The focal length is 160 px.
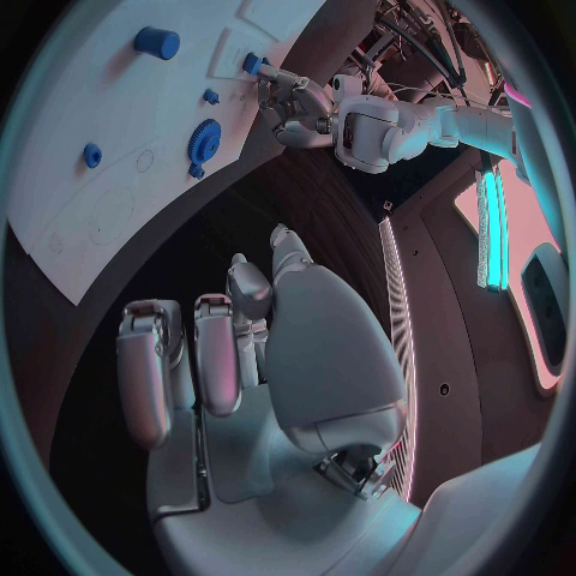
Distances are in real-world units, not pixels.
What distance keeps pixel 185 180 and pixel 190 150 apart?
0.173 feet

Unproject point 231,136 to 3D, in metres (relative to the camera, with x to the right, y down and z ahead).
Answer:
(-0.099, -0.229, 0.246)

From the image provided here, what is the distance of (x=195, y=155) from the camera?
7.15 inches

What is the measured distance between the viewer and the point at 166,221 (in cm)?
26.4

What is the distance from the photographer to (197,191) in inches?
12.34

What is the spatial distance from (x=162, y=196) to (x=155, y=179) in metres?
0.036

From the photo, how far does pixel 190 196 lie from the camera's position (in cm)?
29.8

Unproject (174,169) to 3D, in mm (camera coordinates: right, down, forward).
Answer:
(-154, -133, 175)

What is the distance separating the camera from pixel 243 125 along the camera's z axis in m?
0.254

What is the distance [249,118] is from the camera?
25.2cm

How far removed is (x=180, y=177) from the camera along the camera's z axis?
19.8 cm

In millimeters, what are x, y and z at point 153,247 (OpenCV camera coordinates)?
(-254, -61, 251)

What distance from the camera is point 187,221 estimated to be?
33.5cm

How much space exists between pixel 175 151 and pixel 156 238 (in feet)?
0.517

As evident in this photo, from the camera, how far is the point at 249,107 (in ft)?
0.727
